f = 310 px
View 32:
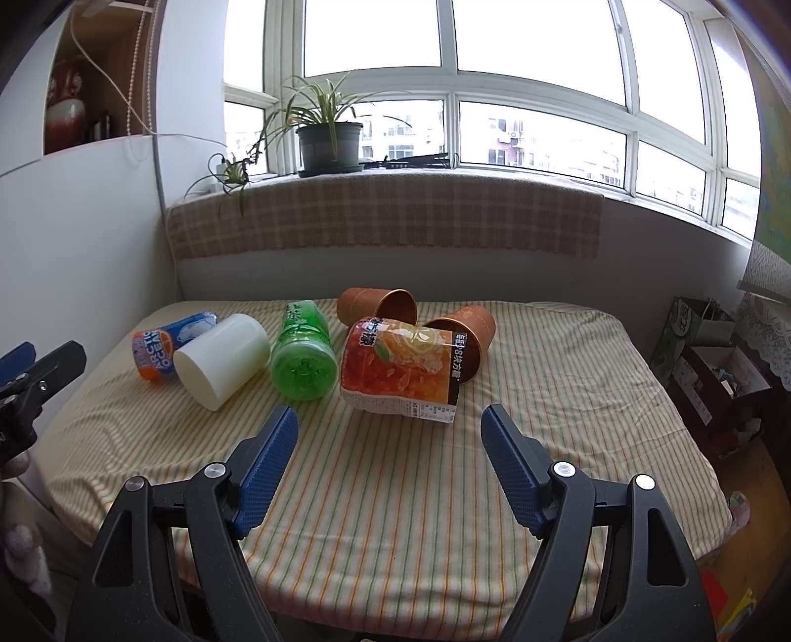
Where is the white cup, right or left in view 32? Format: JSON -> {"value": "left"}
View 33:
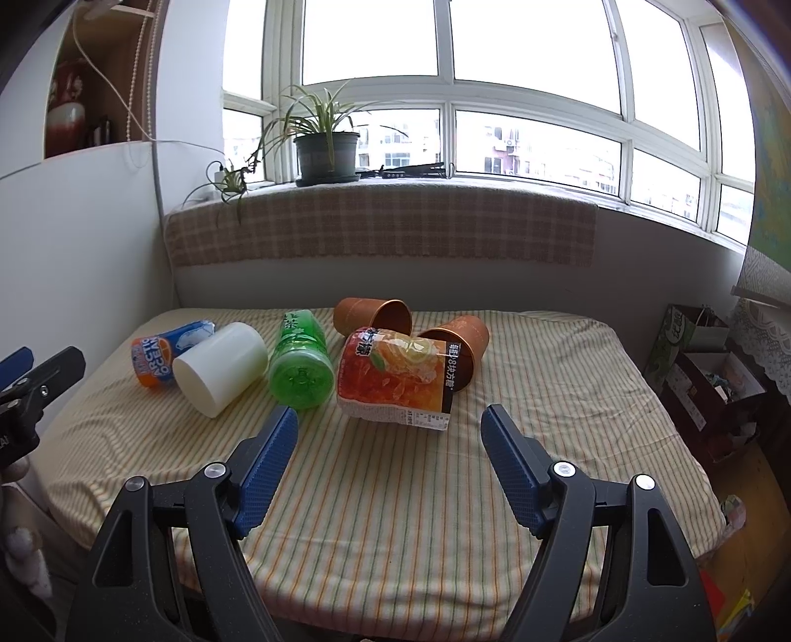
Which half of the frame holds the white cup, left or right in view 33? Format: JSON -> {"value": "left"}
